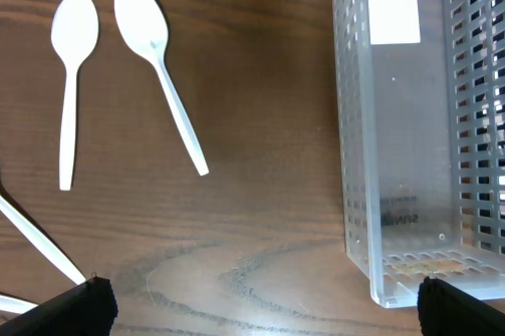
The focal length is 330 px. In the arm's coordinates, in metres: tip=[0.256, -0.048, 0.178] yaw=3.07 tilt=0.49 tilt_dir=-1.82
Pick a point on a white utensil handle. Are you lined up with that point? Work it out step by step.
White utensil handle: at (37, 239)
Where the gripper would land: (241, 224)
Offset right in the image ~ -0.173 m
Offset up in the image ~ -0.013 m
Image right, in the arm's axes = (cos(yaw), sin(yaw)) = (cos(3.07), sin(3.07)) = (-0.997, 0.072)
Image up, in the arm's axes = (-sin(yaw), cos(yaw)) = (-0.072, -0.997)
Move = offset right * image right + offset up * image up = -0.173 * (-0.997, 0.072) + (-0.013) * (-0.072, -0.997) = (0.173, 0.001) m
Target = tip + move = (0.256, -0.048) + (0.173, 0.001) = (0.429, -0.047) m
Length of the move = sqrt(0.173**2 + 0.001**2) = 0.173 m
Lined up (within 0.02 m)? 0.173 >= 0.02, so no
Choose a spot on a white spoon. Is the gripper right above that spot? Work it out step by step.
White spoon: at (145, 40)
Where the gripper would land: (241, 224)
Offset right in the image ~ -0.084 m
Offset up in the image ~ 0.157 m
Image right, in the arm's axes = (cos(yaw), sin(yaw)) = (cos(3.07), sin(3.07)) = (-0.997, 0.072)
Image up, in the arm's axes = (-sin(yaw), cos(yaw)) = (-0.072, -0.997)
Move = offset right * image right + offset up * image up = -0.084 * (-0.997, 0.072) + 0.157 * (-0.072, -0.997) = (0.072, -0.163) m
Target = tip + move = (0.256, -0.048) + (0.072, -0.163) = (0.328, -0.211) m
Length of the move = sqrt(0.072**2 + (-0.163)**2) = 0.178 m
Lined up (within 0.02 m)? 0.178 >= 0.02, so no
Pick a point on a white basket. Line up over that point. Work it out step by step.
White basket: at (446, 96)
Where the gripper would land: (241, 224)
Offset right in the image ~ 0.189 m
Offset up in the image ~ 0.119 m
Image right, in the arm's axes = (cos(yaw), sin(yaw)) = (cos(3.07), sin(3.07)) = (-0.997, 0.072)
Image up, in the arm's axes = (-sin(yaw), cos(yaw)) = (-0.072, -0.997)
Move = offset right * image right + offset up * image up = 0.189 * (-0.997, 0.072) + 0.119 * (-0.072, -0.997) = (-0.197, -0.105) m
Target = tip + move = (0.256, -0.048) + (-0.197, -0.105) = (0.059, -0.153) m
Length of the move = sqrt((-0.197)**2 + (-0.105)**2) = 0.223 m
Already lined up (within 0.02 m)? 0.223 >= 0.02, so no
